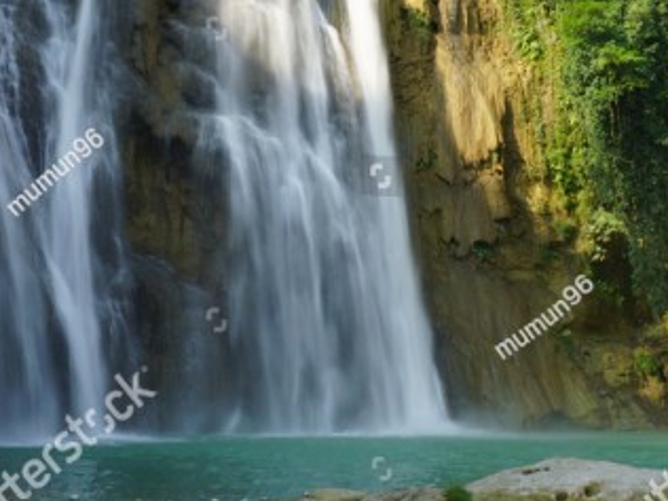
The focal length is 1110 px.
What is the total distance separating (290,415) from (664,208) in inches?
450

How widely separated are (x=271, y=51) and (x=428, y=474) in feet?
51.4

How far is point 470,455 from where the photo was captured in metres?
19.5

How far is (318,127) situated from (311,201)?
2.28m

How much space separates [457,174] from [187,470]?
659 inches

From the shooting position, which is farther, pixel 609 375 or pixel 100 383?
pixel 609 375

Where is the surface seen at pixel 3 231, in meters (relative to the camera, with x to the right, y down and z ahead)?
(-6.40, -0.38, 21.67)

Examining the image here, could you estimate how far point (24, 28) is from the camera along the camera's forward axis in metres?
25.5

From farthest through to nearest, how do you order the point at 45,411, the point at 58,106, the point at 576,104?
1. the point at 576,104
2. the point at 58,106
3. the point at 45,411

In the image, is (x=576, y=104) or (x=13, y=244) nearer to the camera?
(x=13, y=244)

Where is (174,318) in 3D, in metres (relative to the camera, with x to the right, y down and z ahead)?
(-3.59, 1.51, 25.16)

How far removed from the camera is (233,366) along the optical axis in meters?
25.5

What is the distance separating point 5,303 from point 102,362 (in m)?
2.57

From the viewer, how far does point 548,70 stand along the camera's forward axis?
3184cm

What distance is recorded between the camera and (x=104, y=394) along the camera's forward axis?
22666mm

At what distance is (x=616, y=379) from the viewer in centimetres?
2929

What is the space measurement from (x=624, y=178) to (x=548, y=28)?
5.45m

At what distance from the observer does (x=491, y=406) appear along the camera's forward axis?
2861 cm

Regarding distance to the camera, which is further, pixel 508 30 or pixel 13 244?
pixel 508 30

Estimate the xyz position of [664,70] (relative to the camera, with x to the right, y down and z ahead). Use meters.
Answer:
(9.08, -4.93, 30.01)

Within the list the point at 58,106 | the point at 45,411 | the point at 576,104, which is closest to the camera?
the point at 45,411

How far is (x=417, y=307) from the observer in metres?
28.8

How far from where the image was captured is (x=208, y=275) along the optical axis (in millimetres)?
25917
